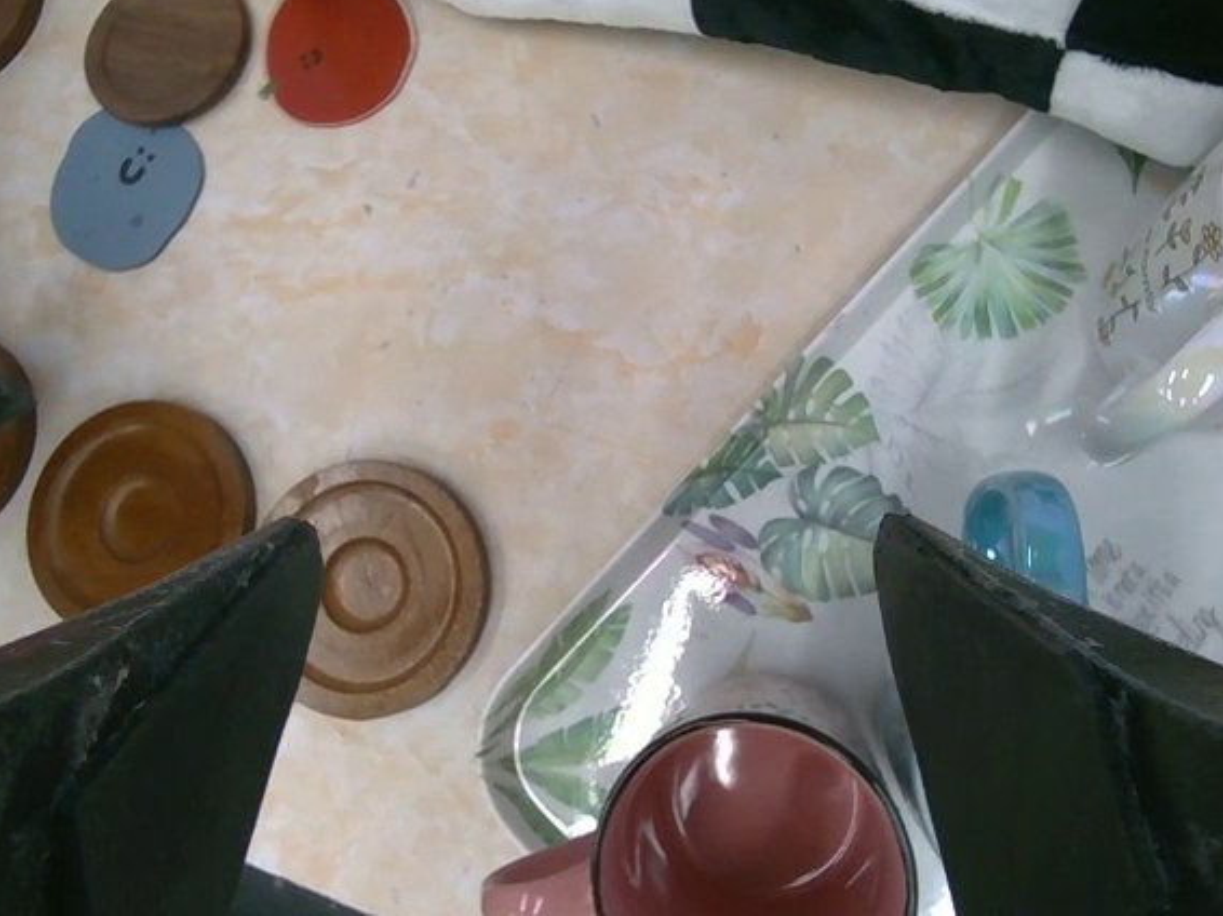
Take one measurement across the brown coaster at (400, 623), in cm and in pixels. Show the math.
Real size: about 10.7 cm
Edge pixels: (365, 462), (406, 709)
Size in pixels = sqrt((406 - 365)^2 + (709 - 462)^2) = 250 px
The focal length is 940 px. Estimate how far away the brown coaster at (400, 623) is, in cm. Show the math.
Depth = focal length * real size / size in pixels = 940 * 10.7 / 250 = 40.2 cm
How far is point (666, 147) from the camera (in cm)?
42.7
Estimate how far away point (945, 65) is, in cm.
35.7
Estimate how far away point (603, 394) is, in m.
0.41
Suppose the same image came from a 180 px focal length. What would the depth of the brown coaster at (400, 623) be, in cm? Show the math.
Depth = focal length * real size / size in pixels = 180 * 10.7 / 250 = 7.7 cm
